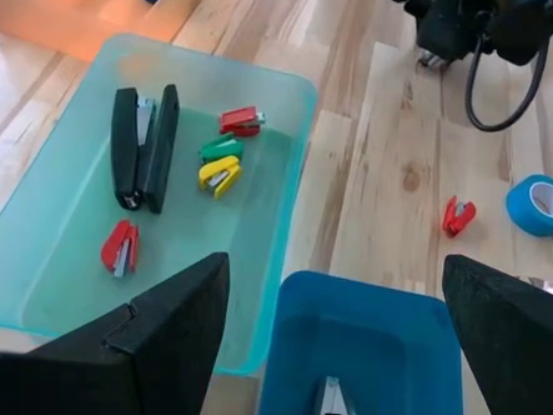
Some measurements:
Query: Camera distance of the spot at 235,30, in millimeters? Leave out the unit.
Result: 489
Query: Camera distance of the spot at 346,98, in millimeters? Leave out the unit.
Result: 461
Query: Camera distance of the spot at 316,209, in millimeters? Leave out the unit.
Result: 381
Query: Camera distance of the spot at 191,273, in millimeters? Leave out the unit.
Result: 92
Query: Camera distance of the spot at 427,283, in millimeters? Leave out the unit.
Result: 359
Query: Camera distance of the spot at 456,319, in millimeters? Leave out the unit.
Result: 97
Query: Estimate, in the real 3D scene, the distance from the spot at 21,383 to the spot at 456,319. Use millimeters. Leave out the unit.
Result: 91
